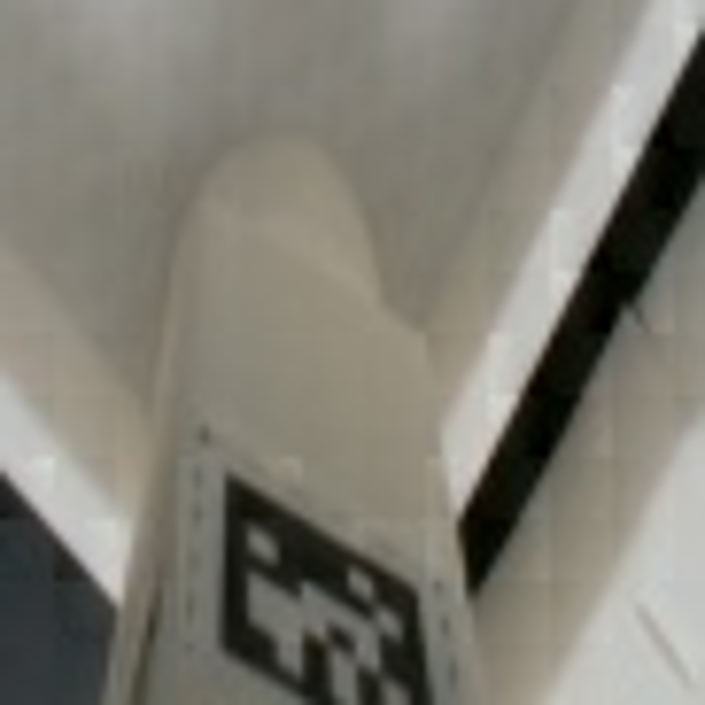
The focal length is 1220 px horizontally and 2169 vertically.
The spot at pixel x=174, y=538 and the spot at pixel x=437, y=228: which of them is farther from the lens?

The spot at pixel x=437, y=228.

Depth reading at the spot at pixel x=383, y=34? No need to be exact.

18 centimeters.

How far from the camera would you say the spot at pixel x=182, y=259 is? No need to be exact.

17 centimeters.

